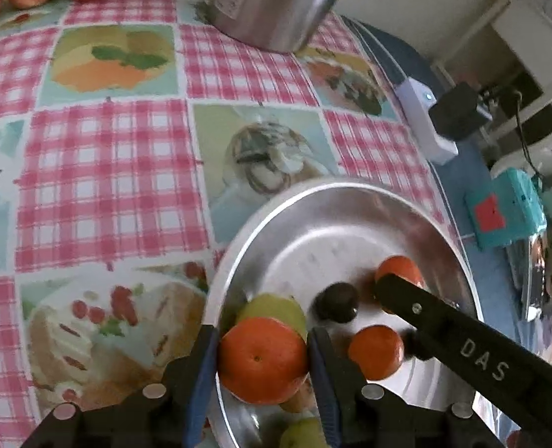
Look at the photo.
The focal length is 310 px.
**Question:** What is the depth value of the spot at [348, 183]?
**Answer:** 0.203 m

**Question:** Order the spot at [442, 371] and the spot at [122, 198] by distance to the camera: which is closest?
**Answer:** the spot at [122, 198]

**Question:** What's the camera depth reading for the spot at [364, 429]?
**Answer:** 0.064 m

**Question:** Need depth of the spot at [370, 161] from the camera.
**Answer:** 0.274 m

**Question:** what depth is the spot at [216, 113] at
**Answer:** 0.225 m

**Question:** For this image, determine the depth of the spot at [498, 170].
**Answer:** 0.411 m

